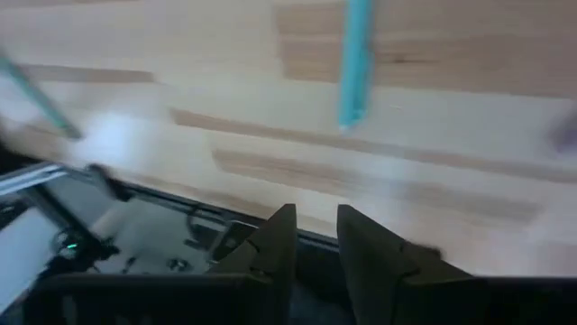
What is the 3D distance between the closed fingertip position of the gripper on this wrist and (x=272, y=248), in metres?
0.042

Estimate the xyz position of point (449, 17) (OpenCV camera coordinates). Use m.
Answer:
(0.062, -0.057, 0.113)

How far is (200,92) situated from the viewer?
7.70 inches

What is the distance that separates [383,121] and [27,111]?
381mm

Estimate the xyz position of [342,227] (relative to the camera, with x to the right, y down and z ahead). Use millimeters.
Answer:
(17, 20, 97)

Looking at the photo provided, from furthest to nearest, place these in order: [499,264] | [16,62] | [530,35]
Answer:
[16,62] > [499,264] > [530,35]

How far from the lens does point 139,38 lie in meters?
0.185

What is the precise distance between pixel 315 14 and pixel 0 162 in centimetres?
52.1

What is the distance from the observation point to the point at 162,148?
262mm

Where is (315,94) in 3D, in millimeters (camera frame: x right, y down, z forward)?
(14, -38, 161)

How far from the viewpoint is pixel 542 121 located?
0.125 metres

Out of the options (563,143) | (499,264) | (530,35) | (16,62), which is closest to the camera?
(530,35)

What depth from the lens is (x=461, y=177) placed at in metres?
0.160

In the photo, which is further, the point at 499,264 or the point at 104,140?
the point at 104,140

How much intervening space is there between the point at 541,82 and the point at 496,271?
0.140 meters

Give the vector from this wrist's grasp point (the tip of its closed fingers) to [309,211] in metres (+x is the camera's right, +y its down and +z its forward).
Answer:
(0.005, 0.019, 0.128)

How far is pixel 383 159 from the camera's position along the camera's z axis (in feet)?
0.567

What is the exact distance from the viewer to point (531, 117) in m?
0.126

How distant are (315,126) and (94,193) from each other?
37.9 cm

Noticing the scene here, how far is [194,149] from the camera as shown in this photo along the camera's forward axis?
0.798 ft

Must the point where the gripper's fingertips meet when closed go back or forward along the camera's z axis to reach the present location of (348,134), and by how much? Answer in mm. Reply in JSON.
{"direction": "forward", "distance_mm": 62}

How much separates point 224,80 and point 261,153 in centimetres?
5.8

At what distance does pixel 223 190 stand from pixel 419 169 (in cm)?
17.1

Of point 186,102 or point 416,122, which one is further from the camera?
point 186,102

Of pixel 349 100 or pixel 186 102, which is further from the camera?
pixel 186 102

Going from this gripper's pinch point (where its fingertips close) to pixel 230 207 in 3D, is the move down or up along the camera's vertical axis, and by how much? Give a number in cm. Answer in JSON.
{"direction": "down", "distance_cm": 2.3}

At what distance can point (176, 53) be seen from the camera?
0.182 m
